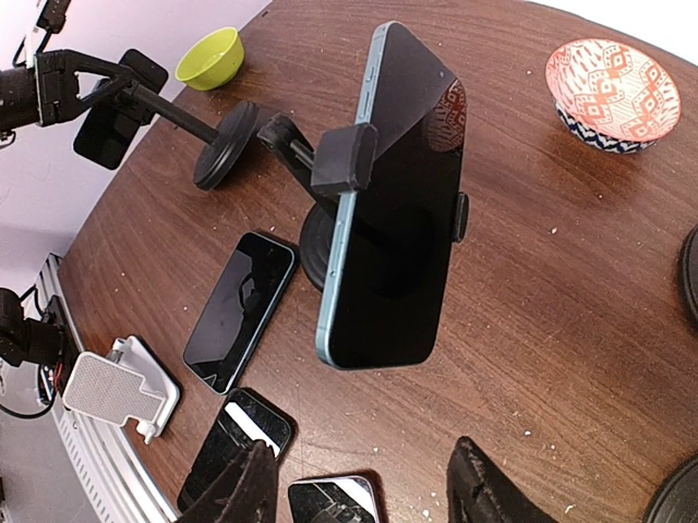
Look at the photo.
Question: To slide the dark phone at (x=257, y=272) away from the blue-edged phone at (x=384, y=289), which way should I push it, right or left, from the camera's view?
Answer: Left

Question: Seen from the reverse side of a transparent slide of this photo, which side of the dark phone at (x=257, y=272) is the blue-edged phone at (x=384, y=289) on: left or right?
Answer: Left

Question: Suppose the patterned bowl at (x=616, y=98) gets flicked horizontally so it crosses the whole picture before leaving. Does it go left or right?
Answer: Left

